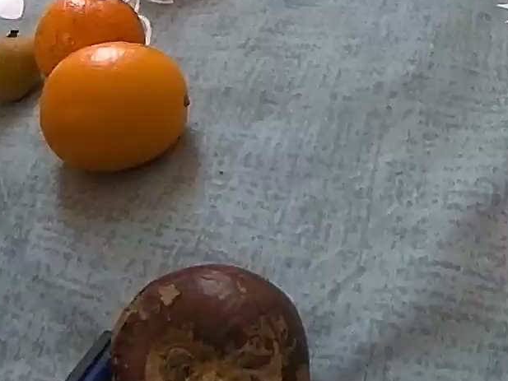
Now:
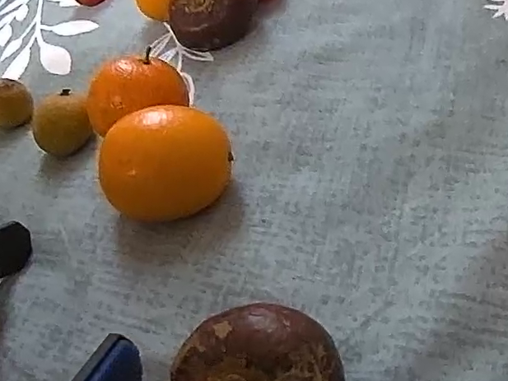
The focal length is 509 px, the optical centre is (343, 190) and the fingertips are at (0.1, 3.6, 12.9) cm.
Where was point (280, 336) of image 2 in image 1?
[234, 305]
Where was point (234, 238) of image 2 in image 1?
[188, 192]
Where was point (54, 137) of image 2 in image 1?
out of view
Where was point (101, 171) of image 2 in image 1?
[43, 114]
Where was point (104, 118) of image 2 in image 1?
[52, 58]
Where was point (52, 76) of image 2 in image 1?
[3, 21]
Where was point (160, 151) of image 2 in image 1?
[109, 91]
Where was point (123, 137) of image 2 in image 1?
[68, 76]
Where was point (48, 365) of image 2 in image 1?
out of view
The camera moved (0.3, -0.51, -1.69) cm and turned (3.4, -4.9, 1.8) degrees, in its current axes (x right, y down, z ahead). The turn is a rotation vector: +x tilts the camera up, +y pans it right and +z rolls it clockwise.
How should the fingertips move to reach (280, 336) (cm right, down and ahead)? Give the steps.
In image 1: (234, 305)
Lens distortion: small
Corrected for the turn = (234, 305) rotated by (-3.4, 4.9, -1.8) degrees = (282, 338)
Shift in x = 282 − 280 = 2 px, too small to triangulate
Depth ≈ 10.7 cm
Right of the camera ≈ -1.4 cm
Down from the camera ≈ 3.2 cm
Offset = (right, down, depth) − fingertips = (-1.4, 3.2, 10.7) − (0.1, 3.6, 12.9) = (-1.5, -0.4, -2.2) cm
Between the fingers? maybe
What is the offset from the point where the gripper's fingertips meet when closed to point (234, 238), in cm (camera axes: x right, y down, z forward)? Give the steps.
In image 1: (188, 192)
Lens distortion: small
Corrected for the turn = (188, 192) rotated by (-3.4, 4.9, -1.8) degrees = (235, 226)
Shift in y = 226 − 238 = -12 px
Pixels from centre = 226 − 190 = 36 px
Depth = (focal length × move down − pixels from centre × move ahead) / shift = (509 × (-0.51) − 36 × (-1.69)) / (-12) = (-259.59 − (-60.84)) / (-12) = -198.75 / (-12) = 16.6 cm
Right of the camera = (x − centre x) × depth / focal length = (234 − 343) × 16.6 / 509 = -3.6 cm
Down from the camera = (y − centre y) × depth / focal length = (238 − 190) × 16.6 / 509 = 1.6 cm
Offset = (right, down, depth) − fingertips = (-3.6, 1.6, 16.6) − (0.1, 3.6, 12.9) = (-3.7, -2.0, 3.7) cm
Between the fingers? no
